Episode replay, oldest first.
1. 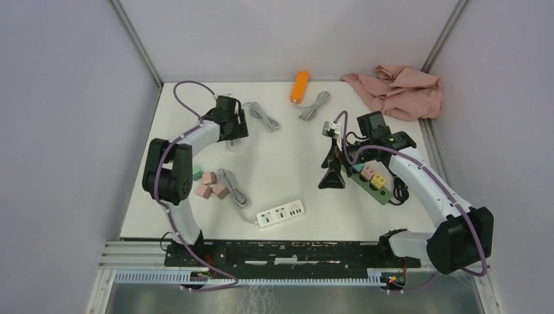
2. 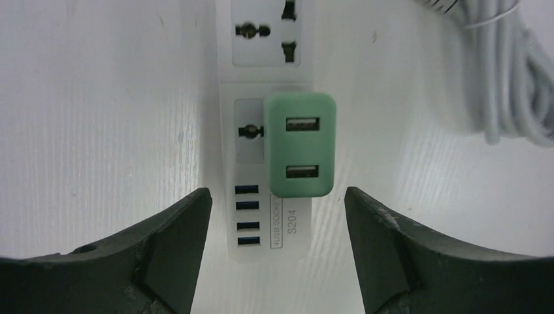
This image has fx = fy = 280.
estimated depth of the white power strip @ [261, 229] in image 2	16.1 cm
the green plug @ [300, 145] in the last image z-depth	10.5 cm
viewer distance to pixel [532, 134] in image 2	16.4 cm
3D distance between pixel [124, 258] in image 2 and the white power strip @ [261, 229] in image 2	9.9 cm
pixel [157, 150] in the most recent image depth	17.4 cm
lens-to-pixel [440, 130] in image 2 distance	18.9 cm
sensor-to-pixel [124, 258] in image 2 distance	6.6 cm
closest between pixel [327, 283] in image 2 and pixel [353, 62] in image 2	pixel [353, 62] in image 2
